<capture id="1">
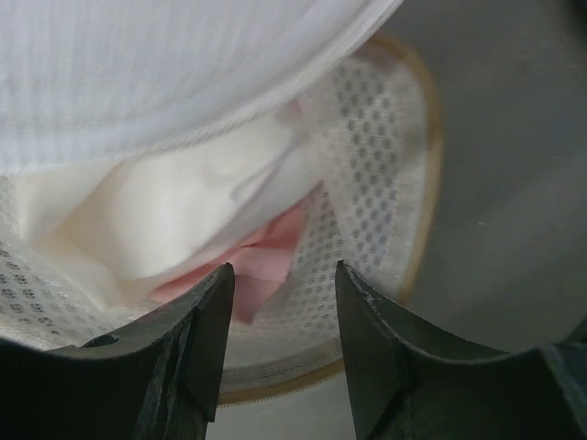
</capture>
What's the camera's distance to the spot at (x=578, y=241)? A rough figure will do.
Around 20 centimetres
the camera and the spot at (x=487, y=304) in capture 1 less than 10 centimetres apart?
No
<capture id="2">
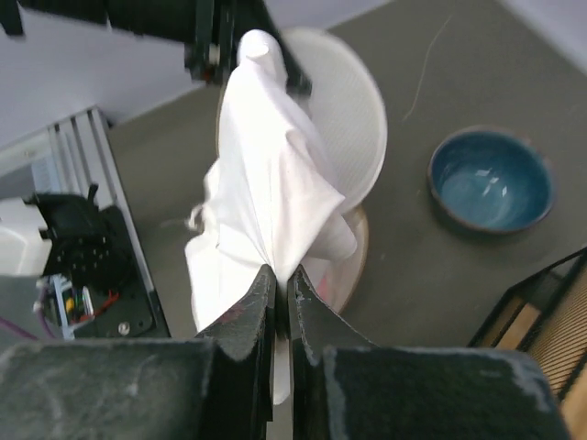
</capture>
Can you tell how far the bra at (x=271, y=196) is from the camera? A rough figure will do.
Around 14 centimetres
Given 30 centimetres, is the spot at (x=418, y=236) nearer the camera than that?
No
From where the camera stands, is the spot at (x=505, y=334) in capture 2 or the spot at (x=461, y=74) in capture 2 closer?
The spot at (x=505, y=334) in capture 2
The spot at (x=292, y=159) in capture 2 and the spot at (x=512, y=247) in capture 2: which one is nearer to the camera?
The spot at (x=292, y=159) in capture 2
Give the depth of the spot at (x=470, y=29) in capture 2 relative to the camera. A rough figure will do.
Around 60 centimetres
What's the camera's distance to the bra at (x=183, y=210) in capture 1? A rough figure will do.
Around 19 centimetres
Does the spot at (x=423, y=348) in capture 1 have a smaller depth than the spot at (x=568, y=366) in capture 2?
Yes
